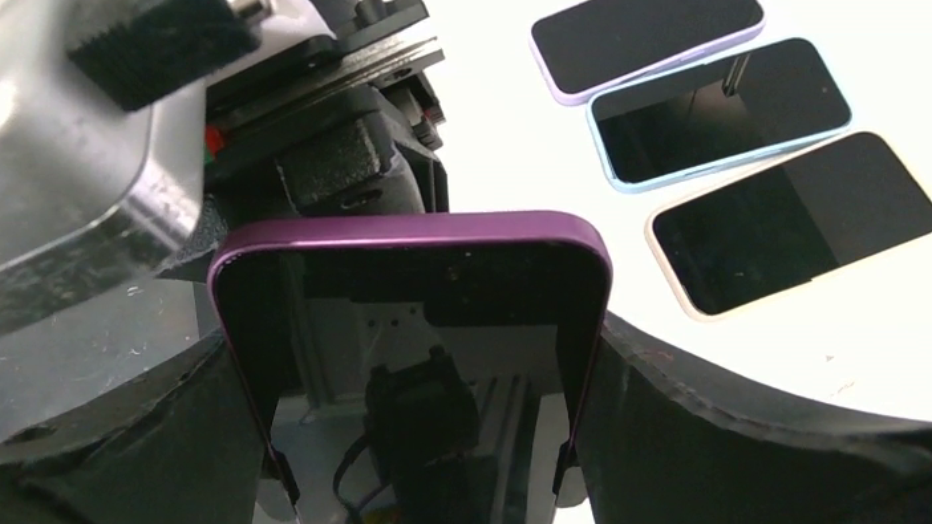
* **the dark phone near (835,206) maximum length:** 14.9 centimeters
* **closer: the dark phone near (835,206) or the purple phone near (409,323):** the purple phone
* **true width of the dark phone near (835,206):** 7.1 centimeters
